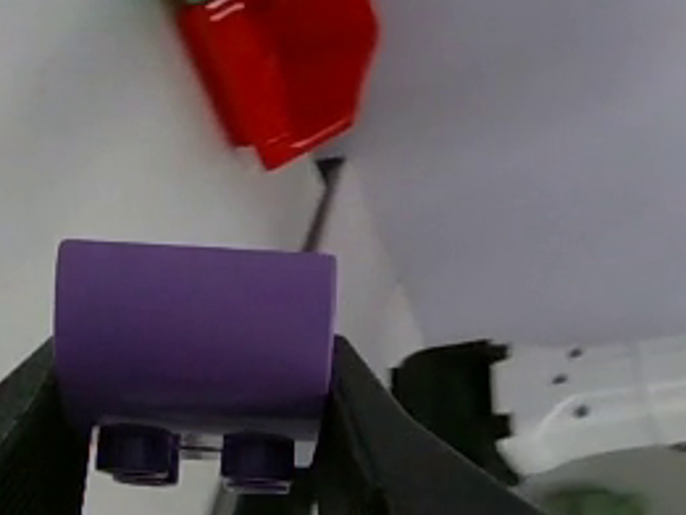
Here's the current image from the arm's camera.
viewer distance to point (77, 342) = 11.4 centimetres
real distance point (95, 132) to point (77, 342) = 42.3 centimetres
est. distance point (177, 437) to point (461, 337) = 85.7 centimetres
